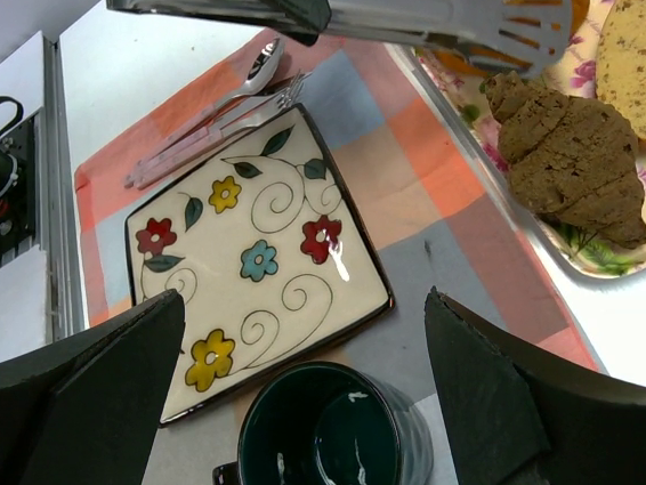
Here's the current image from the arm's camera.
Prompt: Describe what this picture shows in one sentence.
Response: A gripper's view of a table setting on a checked cloth, with a square flower-patterned plate, cutlery, a dark green mug and a tray of bread or cake-like food, with tongs at the top.

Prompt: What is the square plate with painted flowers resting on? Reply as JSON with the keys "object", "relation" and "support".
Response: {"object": "square flowered plate", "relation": "on", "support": "checked cloth"}

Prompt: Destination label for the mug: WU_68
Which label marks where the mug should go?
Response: WU_68

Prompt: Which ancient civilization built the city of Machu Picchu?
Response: The Inca

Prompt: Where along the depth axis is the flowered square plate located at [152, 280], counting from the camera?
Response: 0.402 m

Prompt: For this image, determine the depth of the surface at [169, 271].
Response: 0.401 m

